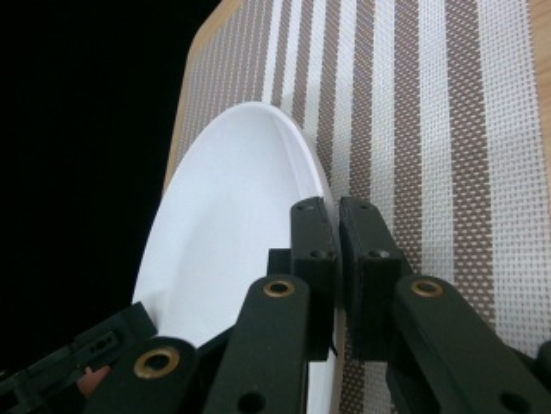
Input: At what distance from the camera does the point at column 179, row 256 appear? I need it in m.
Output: 0.25 meters
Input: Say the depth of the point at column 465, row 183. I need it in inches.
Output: 4 inches
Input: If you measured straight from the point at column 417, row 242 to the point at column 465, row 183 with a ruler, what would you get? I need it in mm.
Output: 24 millimeters
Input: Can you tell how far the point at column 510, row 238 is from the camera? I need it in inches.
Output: 4 inches
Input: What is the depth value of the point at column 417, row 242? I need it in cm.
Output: 12 centimeters
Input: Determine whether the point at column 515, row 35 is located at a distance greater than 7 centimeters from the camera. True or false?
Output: true
